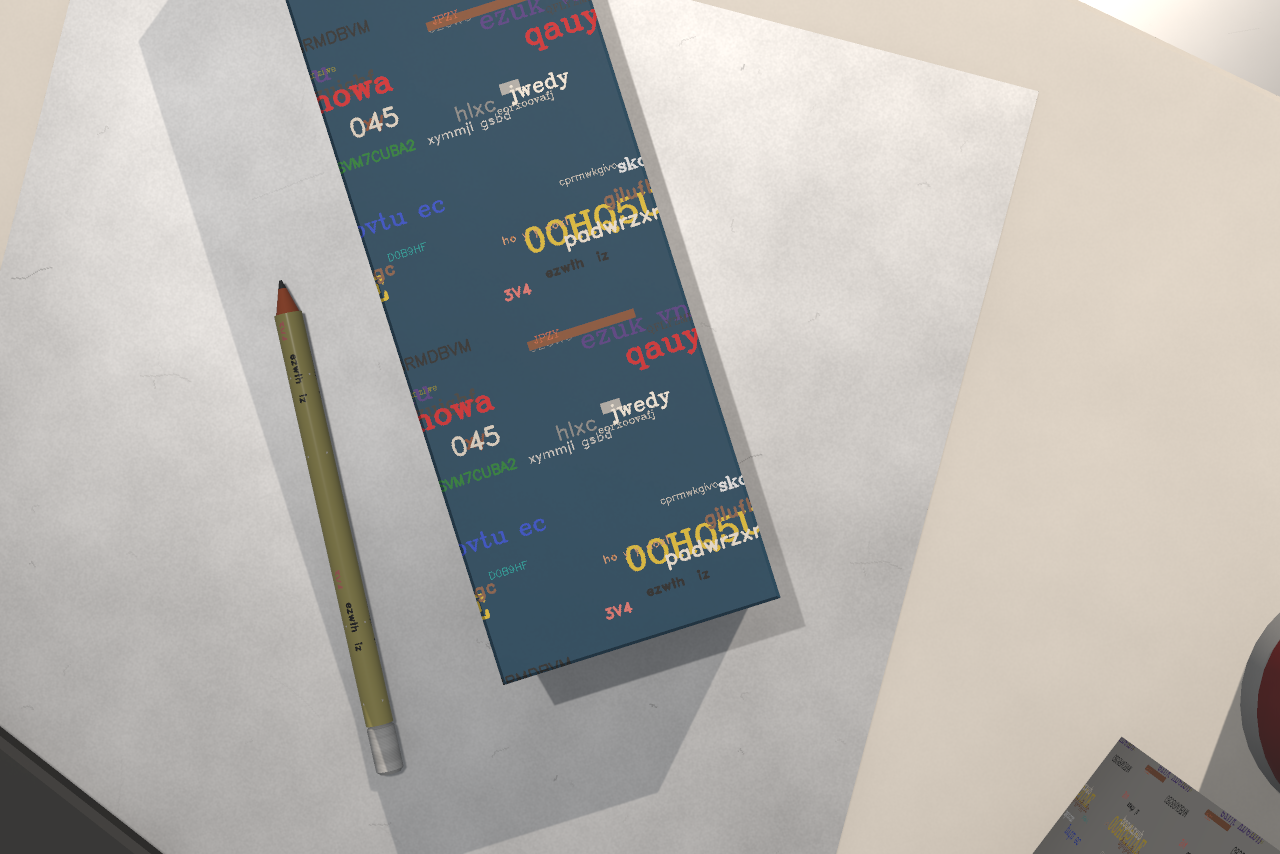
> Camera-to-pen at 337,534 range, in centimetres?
The pen at 337,534 sits about 51.9 centimeters away.
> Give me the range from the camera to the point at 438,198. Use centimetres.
It's 45.8 centimeters away.
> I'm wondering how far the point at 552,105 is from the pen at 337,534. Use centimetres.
It's about 13.4 centimeters.
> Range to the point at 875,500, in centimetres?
52.5 centimeters, roughly.
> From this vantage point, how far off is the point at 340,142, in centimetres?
Close to 45.8 centimeters.
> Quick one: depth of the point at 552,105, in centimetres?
I'd estimate 45.8 centimeters.
